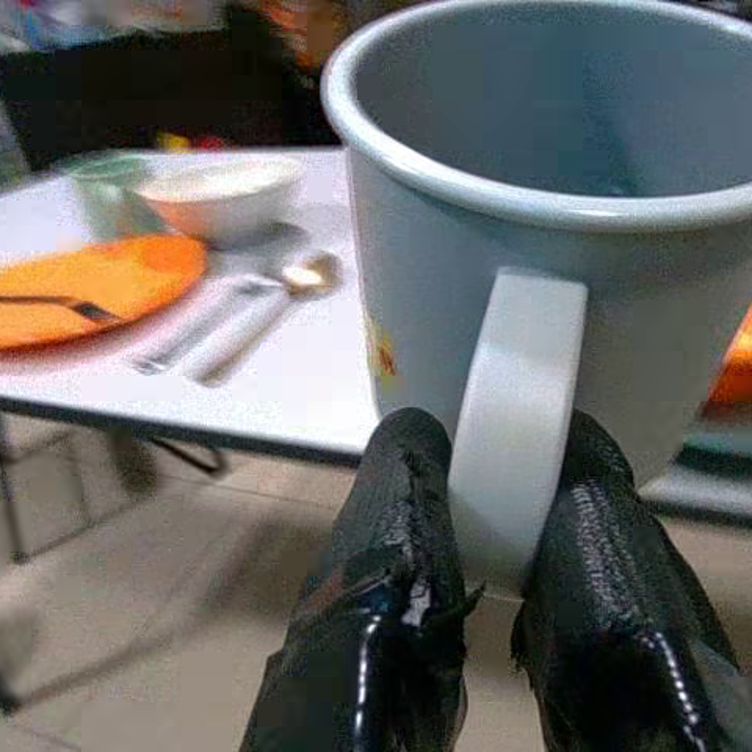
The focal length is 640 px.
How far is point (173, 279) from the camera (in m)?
0.54
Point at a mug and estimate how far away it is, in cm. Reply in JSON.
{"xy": [583, 176], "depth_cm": 15.3}
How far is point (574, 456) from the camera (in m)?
0.08
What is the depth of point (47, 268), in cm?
57.8
